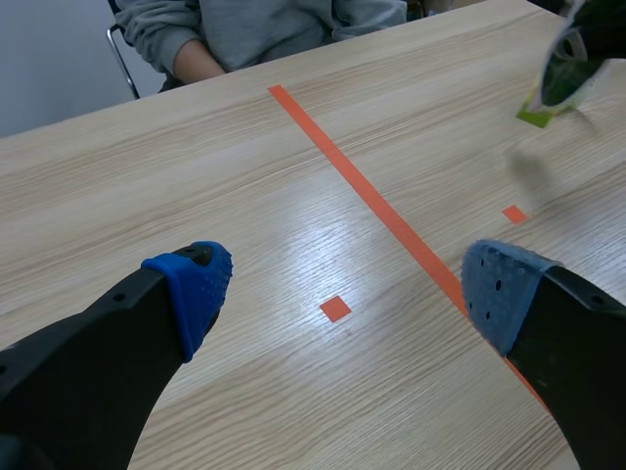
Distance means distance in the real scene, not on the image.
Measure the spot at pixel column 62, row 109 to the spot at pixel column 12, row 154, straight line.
29.3 inches
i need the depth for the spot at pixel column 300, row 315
12.7 inches
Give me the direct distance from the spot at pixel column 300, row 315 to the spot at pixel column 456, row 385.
5.2 inches
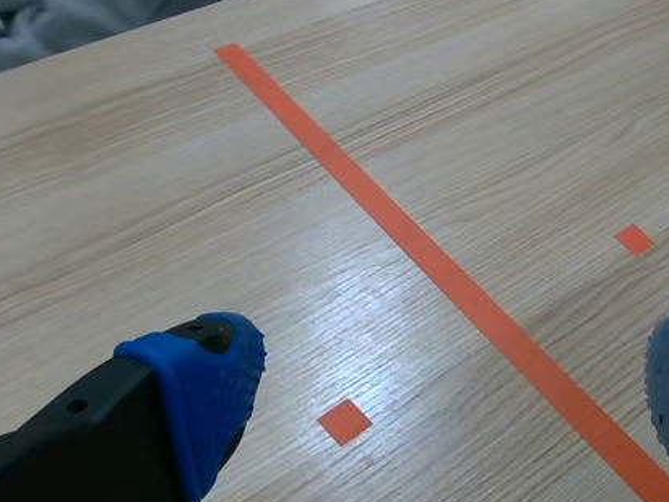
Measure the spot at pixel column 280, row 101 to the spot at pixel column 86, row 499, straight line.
16.5 inches
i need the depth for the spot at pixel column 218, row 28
21.1 inches
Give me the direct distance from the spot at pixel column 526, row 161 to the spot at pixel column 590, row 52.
5.7 inches
